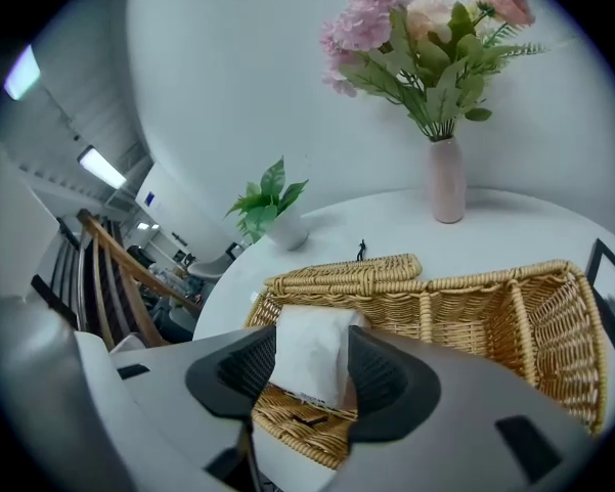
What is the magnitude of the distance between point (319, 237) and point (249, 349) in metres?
0.314

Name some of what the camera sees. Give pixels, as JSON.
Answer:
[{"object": "tissue pack", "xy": [307, 341]}, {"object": "wicker container", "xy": [512, 294]}]

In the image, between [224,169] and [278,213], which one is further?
[224,169]

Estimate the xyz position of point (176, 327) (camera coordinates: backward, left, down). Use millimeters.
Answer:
(-1328, 1503, 925)

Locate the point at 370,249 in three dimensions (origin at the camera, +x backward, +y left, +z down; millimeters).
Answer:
(-258, -111, 5)

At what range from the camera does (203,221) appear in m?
2.181

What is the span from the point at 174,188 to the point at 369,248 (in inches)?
107.69

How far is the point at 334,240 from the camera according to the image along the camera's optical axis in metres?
0.330

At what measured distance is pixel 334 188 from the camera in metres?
0.428

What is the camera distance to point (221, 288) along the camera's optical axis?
0.485 m

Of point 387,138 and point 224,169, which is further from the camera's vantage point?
point 224,169

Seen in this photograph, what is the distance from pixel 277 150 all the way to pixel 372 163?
0.286 meters

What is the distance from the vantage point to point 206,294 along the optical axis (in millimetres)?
2519

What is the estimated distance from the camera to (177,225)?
2.168 m

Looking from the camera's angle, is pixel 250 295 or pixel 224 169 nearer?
pixel 250 295

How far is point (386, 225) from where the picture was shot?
0.273 meters

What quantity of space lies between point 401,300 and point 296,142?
1.406 ft

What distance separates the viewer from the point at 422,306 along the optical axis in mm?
88
